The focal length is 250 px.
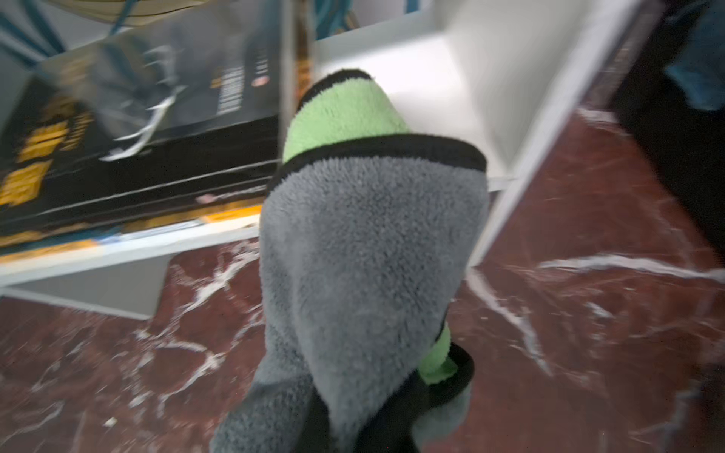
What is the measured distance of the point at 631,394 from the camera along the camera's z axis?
166 mm

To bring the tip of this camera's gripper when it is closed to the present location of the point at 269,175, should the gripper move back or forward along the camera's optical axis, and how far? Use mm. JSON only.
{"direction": "forward", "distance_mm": 23}

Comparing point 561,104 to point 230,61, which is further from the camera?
point 230,61

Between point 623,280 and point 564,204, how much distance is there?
0.07 meters

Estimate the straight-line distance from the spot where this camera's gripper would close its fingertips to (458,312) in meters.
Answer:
0.14

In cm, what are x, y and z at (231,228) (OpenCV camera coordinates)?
(-6.6, 0.3, 13.4)

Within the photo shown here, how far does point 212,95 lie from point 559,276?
276mm

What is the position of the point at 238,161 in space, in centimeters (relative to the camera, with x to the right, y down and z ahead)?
(-5.7, -2.8, 12.4)

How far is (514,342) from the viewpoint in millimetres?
192

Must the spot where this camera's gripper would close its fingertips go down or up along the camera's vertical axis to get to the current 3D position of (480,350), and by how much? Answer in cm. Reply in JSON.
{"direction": "down", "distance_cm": 3.9}

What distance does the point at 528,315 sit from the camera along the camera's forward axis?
19.7 centimetres

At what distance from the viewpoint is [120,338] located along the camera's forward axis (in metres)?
0.26

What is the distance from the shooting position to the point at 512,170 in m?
0.12

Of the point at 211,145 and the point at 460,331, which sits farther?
the point at 460,331

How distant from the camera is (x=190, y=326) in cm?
25.2

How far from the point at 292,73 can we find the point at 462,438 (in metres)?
0.24

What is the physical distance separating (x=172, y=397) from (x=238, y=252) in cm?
13.1

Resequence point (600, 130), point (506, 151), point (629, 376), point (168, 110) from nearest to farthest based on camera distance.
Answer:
point (506, 151) → point (168, 110) → point (629, 376) → point (600, 130)

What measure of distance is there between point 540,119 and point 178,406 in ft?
1.04

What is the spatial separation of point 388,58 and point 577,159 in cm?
21.0

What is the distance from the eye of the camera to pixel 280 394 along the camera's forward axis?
0.224 ft

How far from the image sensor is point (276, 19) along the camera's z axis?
0.16m

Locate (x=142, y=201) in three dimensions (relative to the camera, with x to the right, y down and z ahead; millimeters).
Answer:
(-109, -11, 129)

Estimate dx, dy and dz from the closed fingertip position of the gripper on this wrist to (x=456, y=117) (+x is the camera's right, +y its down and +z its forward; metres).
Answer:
(0.056, -0.107, 0.049)

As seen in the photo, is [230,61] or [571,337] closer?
[230,61]

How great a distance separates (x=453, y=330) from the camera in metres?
0.20

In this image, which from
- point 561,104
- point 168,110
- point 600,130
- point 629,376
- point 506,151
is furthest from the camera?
point 600,130
